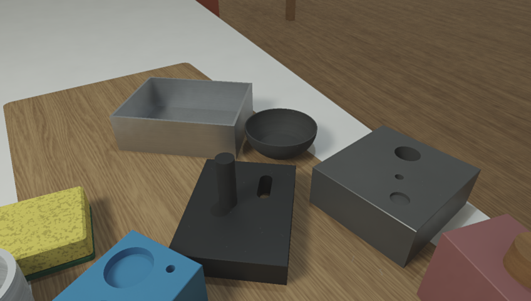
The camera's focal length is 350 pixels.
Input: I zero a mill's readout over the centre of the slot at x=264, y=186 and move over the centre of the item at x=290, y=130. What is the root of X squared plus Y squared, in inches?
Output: 4
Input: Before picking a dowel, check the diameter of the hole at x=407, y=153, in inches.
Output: 1
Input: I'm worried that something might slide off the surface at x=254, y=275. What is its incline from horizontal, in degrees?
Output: 90
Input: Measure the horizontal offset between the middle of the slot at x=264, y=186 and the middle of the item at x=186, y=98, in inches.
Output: 7
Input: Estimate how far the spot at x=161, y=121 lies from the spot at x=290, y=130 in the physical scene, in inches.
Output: 6
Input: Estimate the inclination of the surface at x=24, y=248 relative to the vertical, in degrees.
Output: 90
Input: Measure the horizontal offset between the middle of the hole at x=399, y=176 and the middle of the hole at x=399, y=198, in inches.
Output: 1
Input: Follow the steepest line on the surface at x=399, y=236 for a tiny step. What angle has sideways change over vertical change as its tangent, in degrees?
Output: 0
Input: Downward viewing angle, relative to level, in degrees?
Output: 35
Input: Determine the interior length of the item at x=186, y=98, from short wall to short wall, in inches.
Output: 5
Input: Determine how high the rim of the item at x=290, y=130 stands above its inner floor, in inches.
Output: 1
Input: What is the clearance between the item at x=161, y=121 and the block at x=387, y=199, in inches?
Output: 4
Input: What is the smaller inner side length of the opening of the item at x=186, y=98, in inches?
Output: 4
